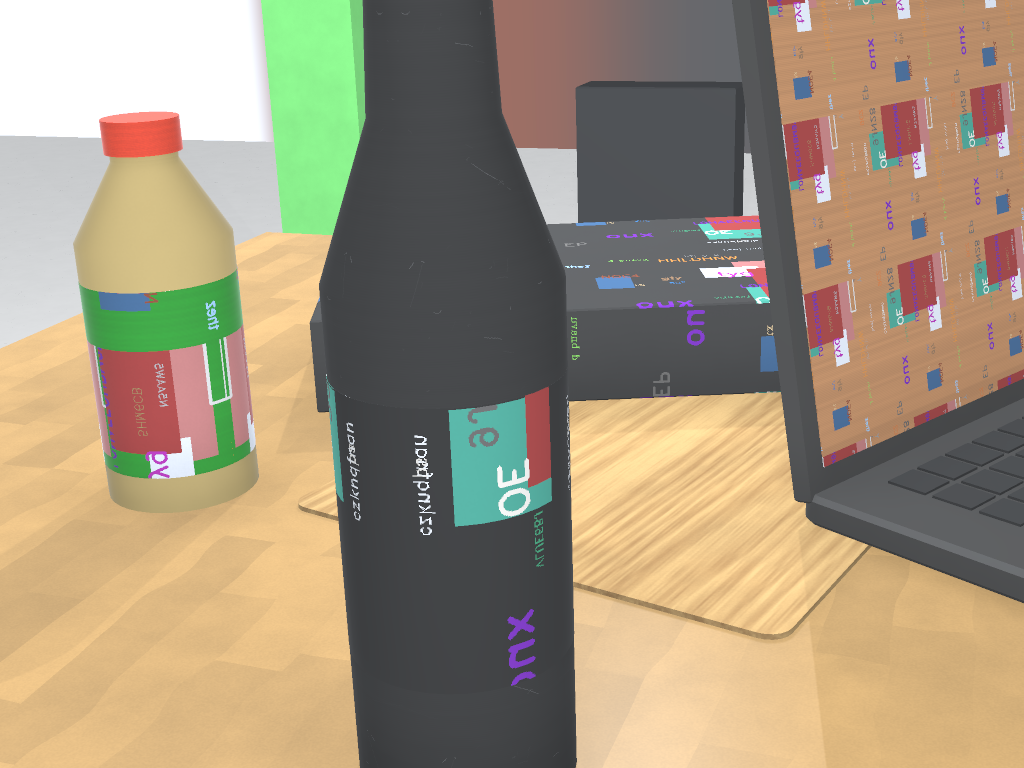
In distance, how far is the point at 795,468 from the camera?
0.50 metres

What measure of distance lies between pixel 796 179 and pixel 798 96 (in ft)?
0.10

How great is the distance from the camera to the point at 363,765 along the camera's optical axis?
35.9 cm

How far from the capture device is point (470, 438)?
0.31 m

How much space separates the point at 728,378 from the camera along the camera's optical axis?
636mm

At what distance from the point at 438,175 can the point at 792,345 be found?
0.22 m

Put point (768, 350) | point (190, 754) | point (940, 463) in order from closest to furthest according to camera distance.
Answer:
point (190, 754) < point (940, 463) < point (768, 350)

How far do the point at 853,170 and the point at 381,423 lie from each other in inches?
10.41

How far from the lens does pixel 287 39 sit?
2.32 m

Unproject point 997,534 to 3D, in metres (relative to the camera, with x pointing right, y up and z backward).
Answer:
(0.167, -0.052, -0.462)

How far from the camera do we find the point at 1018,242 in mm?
577

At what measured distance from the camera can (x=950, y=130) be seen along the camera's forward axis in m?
0.54

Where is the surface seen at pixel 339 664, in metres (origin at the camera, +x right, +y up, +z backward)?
(-0.054, -0.088, -0.423)

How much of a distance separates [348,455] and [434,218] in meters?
0.06

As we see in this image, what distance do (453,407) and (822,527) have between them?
236mm

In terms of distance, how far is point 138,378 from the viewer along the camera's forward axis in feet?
1.70

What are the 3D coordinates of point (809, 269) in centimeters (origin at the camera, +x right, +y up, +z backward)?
(10.9, 4.2, -49.0)

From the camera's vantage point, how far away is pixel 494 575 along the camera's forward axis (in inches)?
12.68

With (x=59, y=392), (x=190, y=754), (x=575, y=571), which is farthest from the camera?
(x=59, y=392)

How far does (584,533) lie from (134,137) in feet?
0.74

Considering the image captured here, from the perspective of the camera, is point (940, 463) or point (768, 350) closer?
point (940, 463)

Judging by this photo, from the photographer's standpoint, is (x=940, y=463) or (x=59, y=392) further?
(x=59, y=392)
